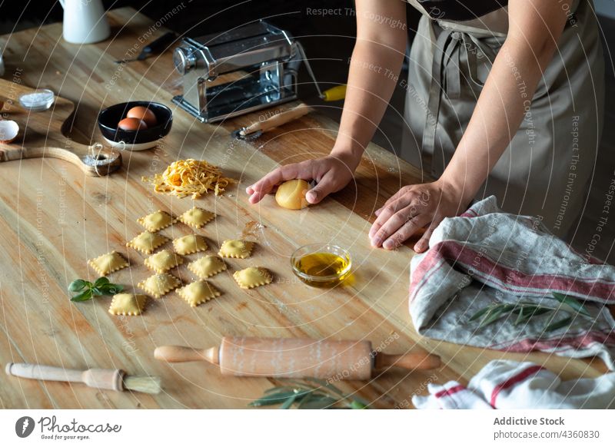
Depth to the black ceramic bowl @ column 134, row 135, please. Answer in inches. 71
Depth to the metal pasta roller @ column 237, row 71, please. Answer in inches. 81
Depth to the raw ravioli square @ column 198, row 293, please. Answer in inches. 58
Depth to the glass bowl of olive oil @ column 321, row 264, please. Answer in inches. 60
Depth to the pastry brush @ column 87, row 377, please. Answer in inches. 53
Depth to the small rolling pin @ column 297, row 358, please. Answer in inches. 53
